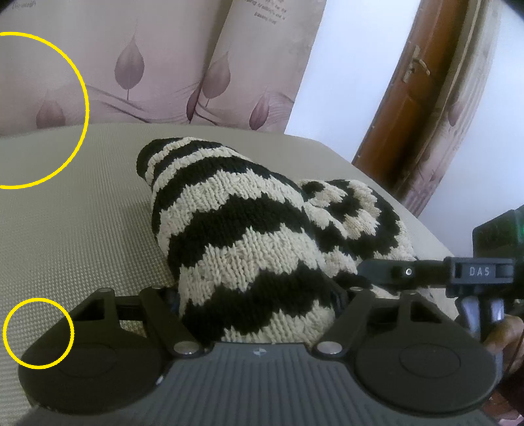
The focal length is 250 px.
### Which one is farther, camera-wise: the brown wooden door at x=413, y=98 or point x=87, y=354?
brown wooden door at x=413, y=98

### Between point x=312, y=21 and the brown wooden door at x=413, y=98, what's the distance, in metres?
0.720

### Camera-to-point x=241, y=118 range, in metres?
0.505

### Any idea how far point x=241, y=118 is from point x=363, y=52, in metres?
0.445

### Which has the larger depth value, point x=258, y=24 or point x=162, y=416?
point x=258, y=24

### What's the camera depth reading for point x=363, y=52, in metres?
0.546

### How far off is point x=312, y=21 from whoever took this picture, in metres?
0.394

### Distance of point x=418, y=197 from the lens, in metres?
1.171

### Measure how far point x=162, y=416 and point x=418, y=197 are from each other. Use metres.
1.476

